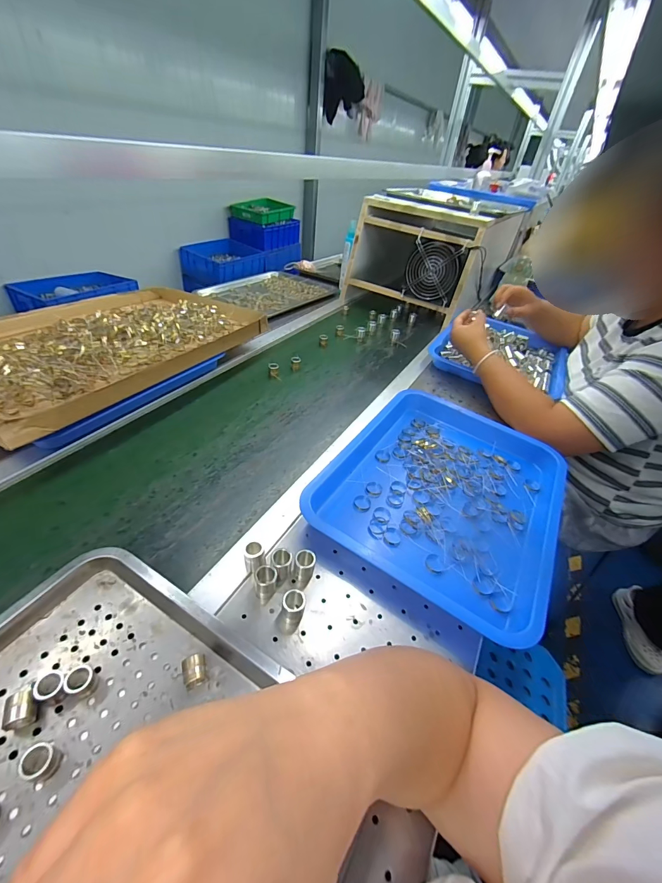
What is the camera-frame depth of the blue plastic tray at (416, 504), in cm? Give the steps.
Edge pixels: (308, 484), (544, 634)
Physical size across the line of sight ≈ 40.9 cm
Size in pixels = √((544 − 308)² + (634 − 484)²) = 280 px
Focal length ≈ 360 px
Depth = focal length × physical size / size in pixels = 360 × 40.9 / 280 = 52.6 cm
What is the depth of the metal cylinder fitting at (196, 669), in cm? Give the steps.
Edge pixels: (194, 653), (194, 688)
Physical size across the line of sight ≈ 3.1 cm
Size in pixels = 688 − 653 = 35 px
Depth = focal length × physical size / size in pixels = 360 × 3.1 / 35 = 31.9 cm
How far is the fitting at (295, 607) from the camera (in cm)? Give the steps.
Edge pixels: (296, 589), (292, 631)
Physical size across the line of sight ≈ 4.3 cm
Size in pixels = √((296 − 292)² + (631 − 589)²) = 42 px
Depth = focal length × physical size / size in pixels = 360 × 4.3 / 42 = 36.9 cm
